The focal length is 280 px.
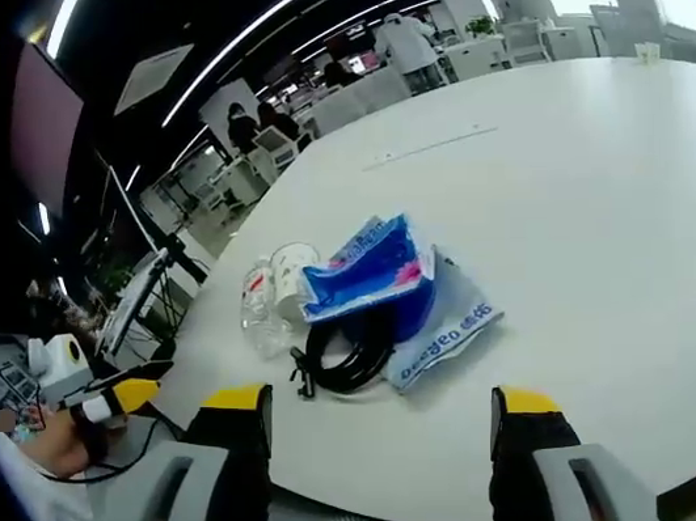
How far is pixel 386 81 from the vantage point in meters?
1.033

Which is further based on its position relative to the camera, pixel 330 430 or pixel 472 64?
pixel 472 64

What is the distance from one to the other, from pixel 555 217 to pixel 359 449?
0.958 ft

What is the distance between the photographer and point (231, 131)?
124.17 inches

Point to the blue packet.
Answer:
(379, 271)

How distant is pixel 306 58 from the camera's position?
3.882 meters

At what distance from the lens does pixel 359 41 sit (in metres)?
2.571

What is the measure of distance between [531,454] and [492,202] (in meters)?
0.306

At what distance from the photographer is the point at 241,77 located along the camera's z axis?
4.240 metres

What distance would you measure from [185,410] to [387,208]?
46.5cm

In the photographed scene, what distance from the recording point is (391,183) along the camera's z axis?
1.530ft

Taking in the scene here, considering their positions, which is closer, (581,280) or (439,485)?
(439,485)

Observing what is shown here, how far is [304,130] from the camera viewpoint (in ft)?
10.212

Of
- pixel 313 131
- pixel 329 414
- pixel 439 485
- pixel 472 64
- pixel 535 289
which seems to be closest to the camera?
pixel 439 485

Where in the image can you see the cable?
(345, 350)

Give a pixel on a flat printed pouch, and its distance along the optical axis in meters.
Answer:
(444, 330), 0.208 meters

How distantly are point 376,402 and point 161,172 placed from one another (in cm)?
577.0

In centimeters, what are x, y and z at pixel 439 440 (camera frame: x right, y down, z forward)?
(6.2, 12.9, 15.8)

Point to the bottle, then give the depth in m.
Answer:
(260, 305), 0.325 m

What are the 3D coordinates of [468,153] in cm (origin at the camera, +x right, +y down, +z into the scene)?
(19.8, -18.2, 40.7)

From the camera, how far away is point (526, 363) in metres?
0.160
